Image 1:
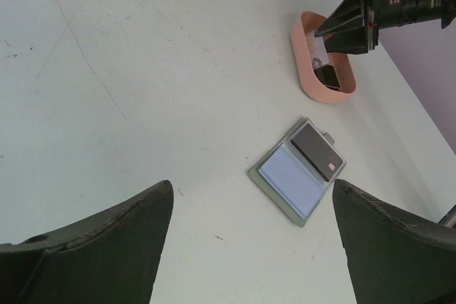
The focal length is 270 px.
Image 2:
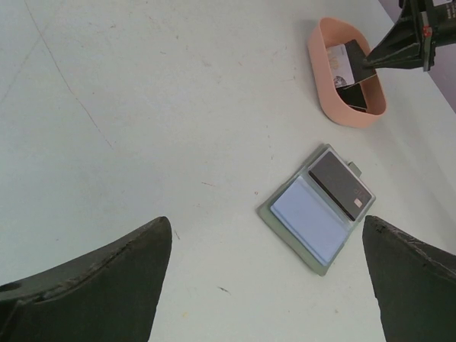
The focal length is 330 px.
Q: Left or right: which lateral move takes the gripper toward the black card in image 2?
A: right
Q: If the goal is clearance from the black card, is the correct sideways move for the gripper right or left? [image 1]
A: left
